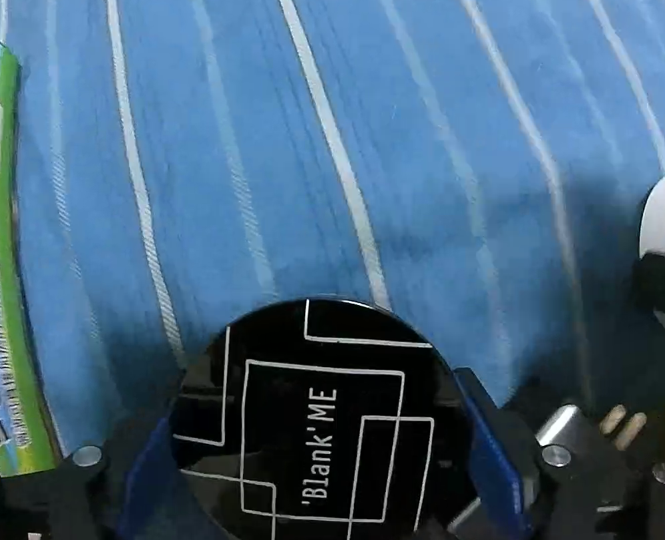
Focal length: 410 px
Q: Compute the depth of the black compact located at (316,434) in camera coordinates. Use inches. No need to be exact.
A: Approximately 4 in.
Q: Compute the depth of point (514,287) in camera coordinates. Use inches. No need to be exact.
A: Approximately 5 in.
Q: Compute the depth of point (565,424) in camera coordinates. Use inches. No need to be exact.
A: Approximately 4 in.
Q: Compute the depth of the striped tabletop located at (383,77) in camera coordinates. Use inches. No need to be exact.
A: Approximately 5 in.
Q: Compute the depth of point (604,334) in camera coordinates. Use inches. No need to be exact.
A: Approximately 5 in.
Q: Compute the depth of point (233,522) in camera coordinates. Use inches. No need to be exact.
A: Approximately 4 in.
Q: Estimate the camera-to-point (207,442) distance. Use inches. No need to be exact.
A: Approximately 4 in.
